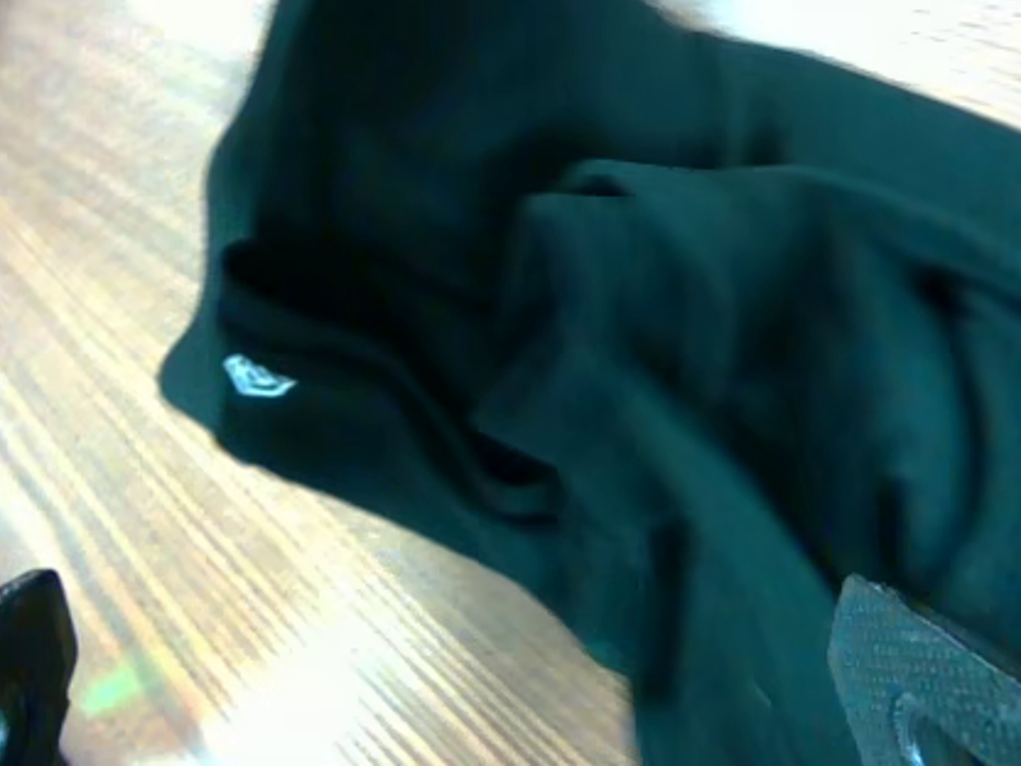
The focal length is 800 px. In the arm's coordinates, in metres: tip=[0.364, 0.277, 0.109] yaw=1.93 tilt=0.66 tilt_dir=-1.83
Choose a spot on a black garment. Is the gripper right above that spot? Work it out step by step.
Black garment: pixel (798, 374)
Spot straight below the gripper: (733, 438)
Offset right in the picture ≈ 0.017 m
Offset up in the picture ≈ 0.018 m
Picture right, in the arm's axes = (cos(yaw), sin(yaw)) = (cos(1.93), sin(1.93)) = (-0.352, 0.936)
Picture up, in the arm's axes = (-sin(yaw), cos(yaw)) = (-0.936, -0.352)
Move = offset right · picture right + offset up · picture up = 0.017 · (-0.352, 0.936) + 0.018 · (-0.936, -0.352) = (-0.023, 0.010) m
New position = tip + move = (0.364, 0.277) + (-0.023, 0.010) = (0.341, 0.287) m
Distance to move = √((-0.023)² + 0.010²) = 0.025 m
Lined up (within 0.02 m)? 0.025 ≥ 0.02, so no
